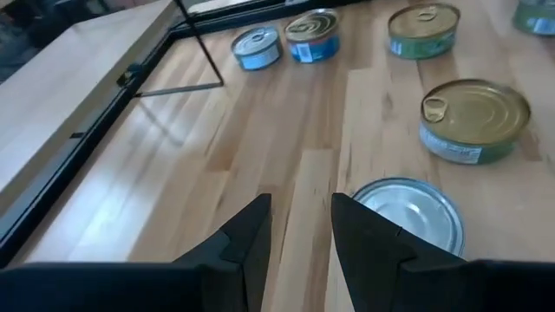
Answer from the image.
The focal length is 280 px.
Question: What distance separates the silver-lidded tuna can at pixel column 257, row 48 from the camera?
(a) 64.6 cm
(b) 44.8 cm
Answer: (b) 44.8 cm

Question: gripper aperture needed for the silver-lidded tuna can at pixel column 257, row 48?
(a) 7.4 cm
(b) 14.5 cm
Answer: (a) 7.4 cm

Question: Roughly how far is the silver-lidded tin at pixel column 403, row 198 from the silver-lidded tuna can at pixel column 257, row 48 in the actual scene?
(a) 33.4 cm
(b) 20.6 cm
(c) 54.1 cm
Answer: (a) 33.4 cm

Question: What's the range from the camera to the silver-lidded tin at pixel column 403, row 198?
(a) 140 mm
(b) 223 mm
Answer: (b) 223 mm

